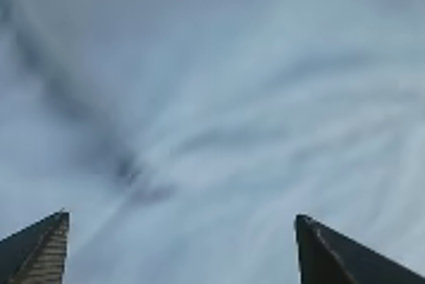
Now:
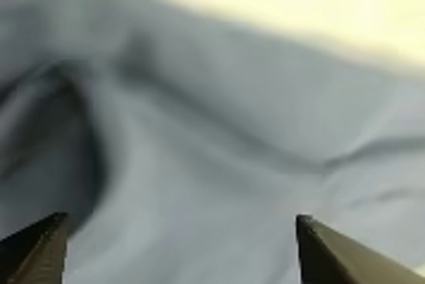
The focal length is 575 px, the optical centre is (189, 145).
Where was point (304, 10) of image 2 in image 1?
out of view
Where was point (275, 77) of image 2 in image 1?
out of view
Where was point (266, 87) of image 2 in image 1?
out of view
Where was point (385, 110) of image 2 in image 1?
out of view
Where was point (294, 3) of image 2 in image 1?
out of view
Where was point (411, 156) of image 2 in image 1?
out of view
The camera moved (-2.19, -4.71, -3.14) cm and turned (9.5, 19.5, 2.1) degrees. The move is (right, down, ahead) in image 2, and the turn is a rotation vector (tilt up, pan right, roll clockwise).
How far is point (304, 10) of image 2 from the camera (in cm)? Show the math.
Same point in image 1: out of view, so can't triangulate
Estimated depth ≈ 30.0 cm
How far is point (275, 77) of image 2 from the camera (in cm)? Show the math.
Same point in image 1: out of view, so can't triangulate
Estimated depth ≈ 29.7 cm
